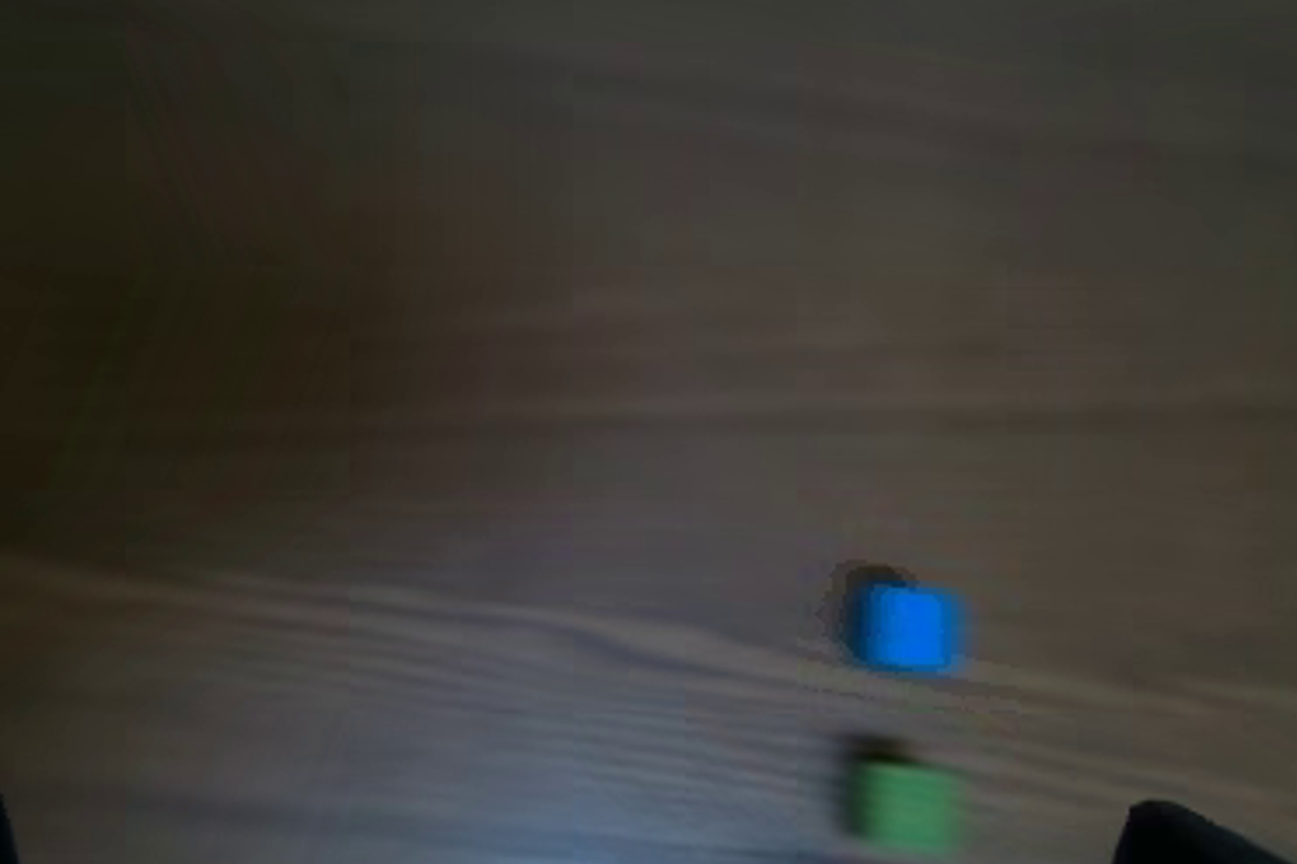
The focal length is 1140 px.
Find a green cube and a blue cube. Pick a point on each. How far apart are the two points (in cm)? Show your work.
Green cube: pixel (903, 792), depth: about 37.9 cm
Blue cube: pixel (910, 617), depth: about 39.5 cm
Difference in the image plane: about 5.7 cm
Depth difference = 39.5 - 37.9 = 1.6 cm
Straight-line distance = sqrt(difference in the image plane^2 + depth difference^2) = sqrt(5.7^2 + 1.6^2) = 5.9 cm
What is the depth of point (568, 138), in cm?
45.1
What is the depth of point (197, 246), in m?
0.424
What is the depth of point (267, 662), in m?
0.392
